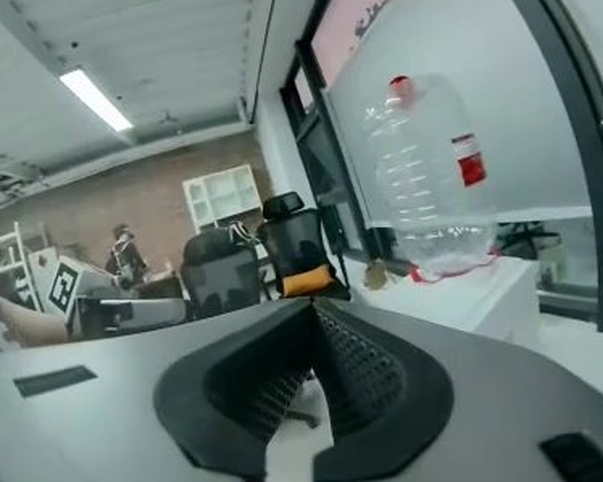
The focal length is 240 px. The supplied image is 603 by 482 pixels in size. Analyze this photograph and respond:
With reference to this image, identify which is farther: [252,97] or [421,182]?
[252,97]

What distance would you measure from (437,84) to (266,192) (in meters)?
3.426

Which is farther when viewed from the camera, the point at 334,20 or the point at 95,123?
the point at 95,123

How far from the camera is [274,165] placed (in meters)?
3.065

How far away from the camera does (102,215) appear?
3.115 m

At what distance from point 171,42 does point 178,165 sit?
78.14 inches

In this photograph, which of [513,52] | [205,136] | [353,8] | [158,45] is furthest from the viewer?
[205,136]

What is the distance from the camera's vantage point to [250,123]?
3.544 m

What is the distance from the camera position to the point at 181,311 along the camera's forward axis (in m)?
0.252

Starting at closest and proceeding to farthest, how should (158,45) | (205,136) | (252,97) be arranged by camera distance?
1. (158,45)
2. (252,97)
3. (205,136)

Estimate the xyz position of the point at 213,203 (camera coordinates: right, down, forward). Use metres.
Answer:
(-1.232, -0.483, 3.315)

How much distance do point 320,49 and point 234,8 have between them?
32.59 inches

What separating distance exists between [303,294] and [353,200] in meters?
0.846

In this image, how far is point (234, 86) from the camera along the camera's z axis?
2.698 metres

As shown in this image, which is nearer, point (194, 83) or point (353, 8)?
point (353, 8)

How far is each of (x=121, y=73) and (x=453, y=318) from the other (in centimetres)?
296.1

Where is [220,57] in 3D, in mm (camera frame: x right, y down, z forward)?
(-904, -1866, 2023)

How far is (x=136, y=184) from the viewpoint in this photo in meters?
3.207

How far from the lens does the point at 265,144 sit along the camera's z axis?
322.7cm

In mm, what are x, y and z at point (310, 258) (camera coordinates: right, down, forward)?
(68, 139, 1926)

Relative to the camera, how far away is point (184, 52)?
5.800 feet

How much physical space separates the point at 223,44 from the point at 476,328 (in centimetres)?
273.5

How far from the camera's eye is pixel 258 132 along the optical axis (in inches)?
135.08
